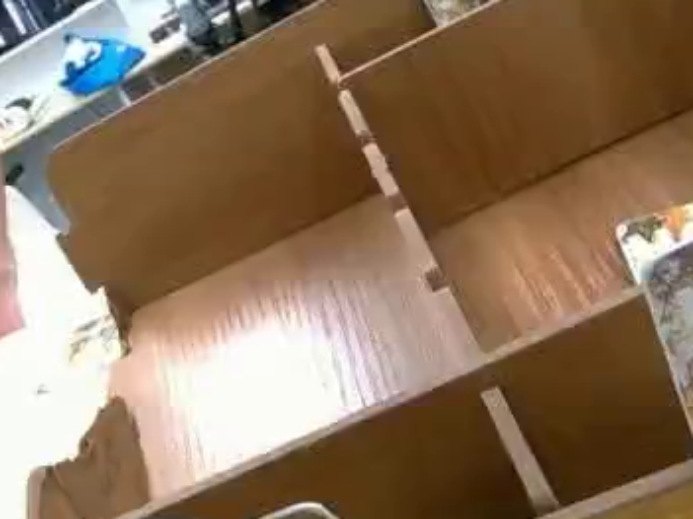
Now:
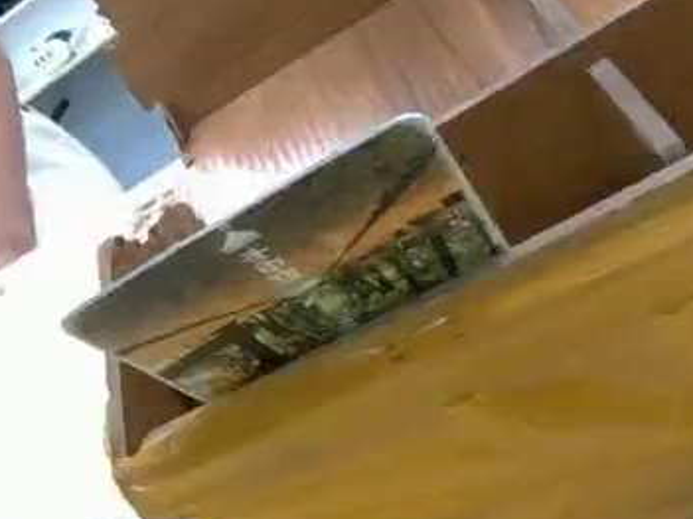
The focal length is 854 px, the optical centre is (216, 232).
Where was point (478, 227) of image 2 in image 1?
out of view
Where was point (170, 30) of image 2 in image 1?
[119, 222]
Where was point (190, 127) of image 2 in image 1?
[131, 314]
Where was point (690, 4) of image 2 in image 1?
[570, 348]
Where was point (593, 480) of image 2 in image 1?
out of view
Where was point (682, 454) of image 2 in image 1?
out of view
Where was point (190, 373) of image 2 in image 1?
out of view
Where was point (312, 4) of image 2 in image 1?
[254, 212]
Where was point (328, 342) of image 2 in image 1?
out of view
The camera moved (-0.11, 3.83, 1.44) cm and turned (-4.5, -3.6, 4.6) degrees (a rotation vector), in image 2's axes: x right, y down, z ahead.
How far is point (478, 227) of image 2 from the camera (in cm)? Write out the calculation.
Same point in image 1: out of view, so can't triangulate
Depth ~ 11.6 cm
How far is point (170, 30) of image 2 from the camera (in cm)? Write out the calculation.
Same point in image 1: (119, 222)
Lens distortion: small
Corrected for the turn = (119, 222) rotated by (4.5, 3.6, -4.6) degrees = (170, 161)
Disparity in y = 161 - 30 = 131 px
Pixels from centre = 161 - 232 = -71 px
Depth = (focal length * move down - pixels from centre * move ahead) / disparity = (854 * 3.83 - (-71) * 1.44) / 131 = (3270.82 - (-102.24)) / 131 = 3373.06 / 131 = 25.7 cm
